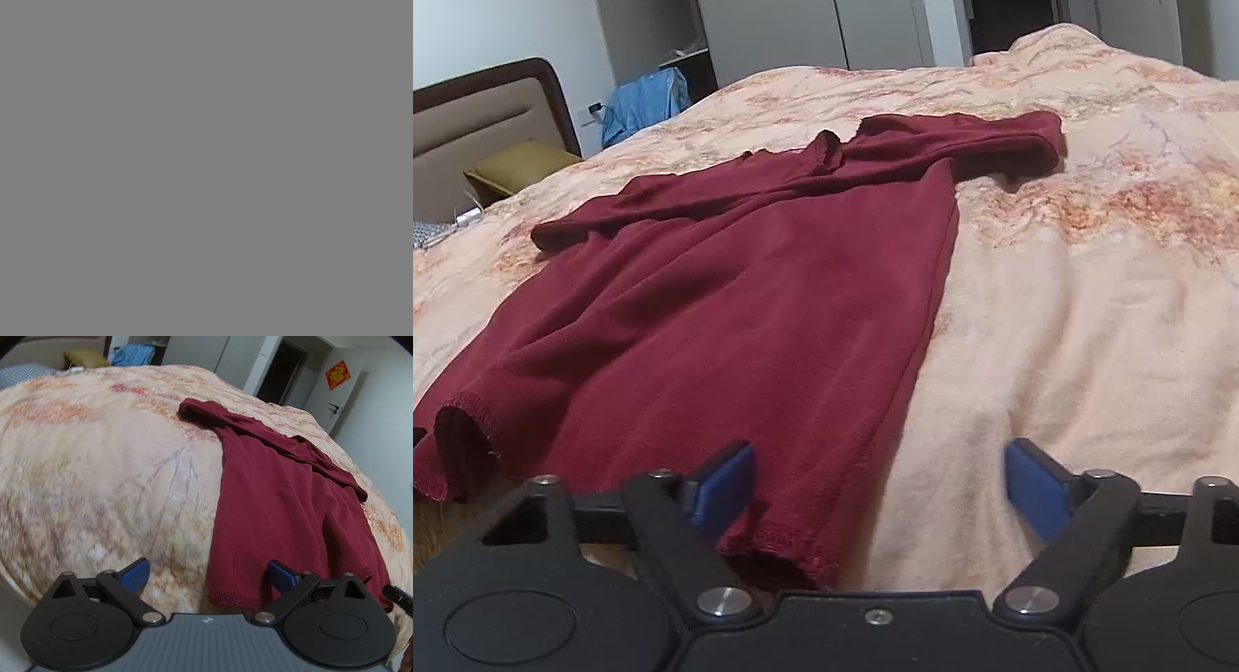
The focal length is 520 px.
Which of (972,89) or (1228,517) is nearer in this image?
(1228,517)

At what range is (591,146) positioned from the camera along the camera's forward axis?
8.419ft

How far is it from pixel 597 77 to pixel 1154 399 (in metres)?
3.17

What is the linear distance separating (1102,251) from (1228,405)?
0.12m

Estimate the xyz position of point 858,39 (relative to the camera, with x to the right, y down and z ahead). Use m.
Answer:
(0.154, -1.671, 2.624)

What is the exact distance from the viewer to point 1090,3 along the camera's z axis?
305.8 centimetres

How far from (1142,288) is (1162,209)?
3.75 inches

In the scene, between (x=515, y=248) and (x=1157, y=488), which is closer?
(x=1157, y=488)

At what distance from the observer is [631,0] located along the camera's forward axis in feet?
8.85

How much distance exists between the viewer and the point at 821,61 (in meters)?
2.74

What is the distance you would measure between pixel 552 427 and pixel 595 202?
0.45 meters

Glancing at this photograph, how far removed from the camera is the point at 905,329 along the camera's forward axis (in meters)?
0.21

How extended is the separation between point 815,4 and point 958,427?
3.06 metres

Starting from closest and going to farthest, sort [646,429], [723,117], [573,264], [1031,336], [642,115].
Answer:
1. [646,429]
2. [1031,336]
3. [573,264]
4. [723,117]
5. [642,115]

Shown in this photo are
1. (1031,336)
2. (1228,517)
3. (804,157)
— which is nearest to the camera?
(1228,517)

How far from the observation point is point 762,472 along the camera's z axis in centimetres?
16.4

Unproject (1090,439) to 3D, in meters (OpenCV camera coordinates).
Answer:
(0.085, 0.034, 0.152)

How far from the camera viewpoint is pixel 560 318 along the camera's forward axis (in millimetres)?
298

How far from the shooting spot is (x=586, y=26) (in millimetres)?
2399

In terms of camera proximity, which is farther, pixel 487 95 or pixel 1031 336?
pixel 487 95

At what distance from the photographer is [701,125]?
54.13 inches

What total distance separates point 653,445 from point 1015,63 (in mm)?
1325

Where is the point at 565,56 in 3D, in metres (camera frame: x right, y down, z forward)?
(-1.451, -1.477, 2.301)
